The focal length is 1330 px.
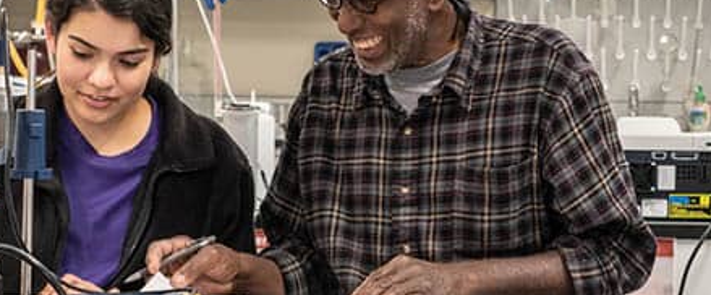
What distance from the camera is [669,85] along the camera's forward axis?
14.7 ft

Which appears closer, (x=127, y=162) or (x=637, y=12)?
(x=127, y=162)

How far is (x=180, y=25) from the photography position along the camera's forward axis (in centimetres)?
320

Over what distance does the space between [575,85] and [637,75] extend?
2.60m

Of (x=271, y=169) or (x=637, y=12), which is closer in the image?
(x=271, y=169)

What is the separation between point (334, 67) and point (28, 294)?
33.5 inches

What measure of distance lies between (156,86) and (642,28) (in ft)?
8.59

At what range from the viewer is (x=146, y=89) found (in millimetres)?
2199

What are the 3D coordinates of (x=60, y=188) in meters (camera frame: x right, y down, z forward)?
(-0.45, 0.06, 2.01)

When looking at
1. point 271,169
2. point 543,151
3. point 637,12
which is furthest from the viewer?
point 637,12

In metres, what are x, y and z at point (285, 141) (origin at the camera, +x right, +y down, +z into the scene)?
(-0.11, -0.01, 2.08)

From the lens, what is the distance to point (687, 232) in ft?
10.6

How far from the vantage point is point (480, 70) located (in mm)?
1989

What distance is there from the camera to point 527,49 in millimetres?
1988

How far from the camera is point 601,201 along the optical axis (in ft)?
6.20

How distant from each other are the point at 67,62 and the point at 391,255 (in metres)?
0.57

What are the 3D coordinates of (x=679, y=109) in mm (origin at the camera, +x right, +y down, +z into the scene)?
(1070, -126, 4477)

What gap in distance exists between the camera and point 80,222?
79.7 inches

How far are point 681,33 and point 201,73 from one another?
5.96 feet

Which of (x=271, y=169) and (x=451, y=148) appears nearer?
(x=451, y=148)

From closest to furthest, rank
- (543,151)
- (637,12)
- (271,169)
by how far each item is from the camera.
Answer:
(543,151) < (271,169) < (637,12)

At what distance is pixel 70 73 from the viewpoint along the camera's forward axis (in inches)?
79.1

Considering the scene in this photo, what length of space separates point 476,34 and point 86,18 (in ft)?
1.94
